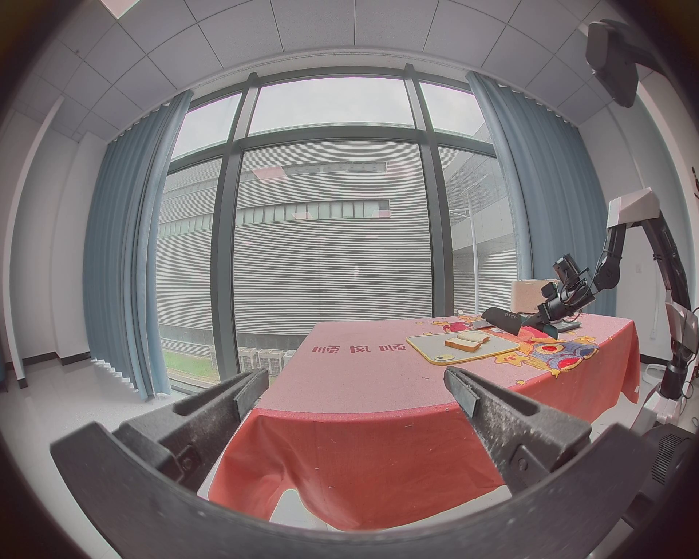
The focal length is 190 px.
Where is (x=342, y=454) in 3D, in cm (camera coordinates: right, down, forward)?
(-0.9, 22.9, 19.3)

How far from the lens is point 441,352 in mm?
395

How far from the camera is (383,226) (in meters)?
1.19

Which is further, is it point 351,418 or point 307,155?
point 307,155

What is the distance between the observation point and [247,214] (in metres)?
1.18

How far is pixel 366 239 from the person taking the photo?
1189 millimetres

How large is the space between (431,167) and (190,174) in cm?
179.8

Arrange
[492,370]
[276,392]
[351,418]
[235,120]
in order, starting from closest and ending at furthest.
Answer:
[351,418]
[276,392]
[492,370]
[235,120]

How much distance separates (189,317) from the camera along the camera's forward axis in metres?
1.14

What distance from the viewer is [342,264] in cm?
118.7

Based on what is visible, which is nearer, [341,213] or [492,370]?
[492,370]

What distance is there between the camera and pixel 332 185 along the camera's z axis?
1184 millimetres

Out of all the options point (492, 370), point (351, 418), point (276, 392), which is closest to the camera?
point (351, 418)

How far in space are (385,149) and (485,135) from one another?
93.7cm

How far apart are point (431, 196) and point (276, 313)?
126.6 centimetres

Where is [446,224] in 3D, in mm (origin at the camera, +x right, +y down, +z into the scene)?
(587, -325, 1059)

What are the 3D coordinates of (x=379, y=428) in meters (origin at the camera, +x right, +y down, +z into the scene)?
(0.037, 0.186, 0.198)

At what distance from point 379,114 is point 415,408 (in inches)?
68.48

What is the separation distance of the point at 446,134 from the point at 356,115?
690 millimetres

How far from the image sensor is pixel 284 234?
1.19 m

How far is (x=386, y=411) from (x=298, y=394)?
13.2cm

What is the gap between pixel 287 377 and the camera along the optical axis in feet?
1.01

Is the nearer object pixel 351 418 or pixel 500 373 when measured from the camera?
pixel 351 418
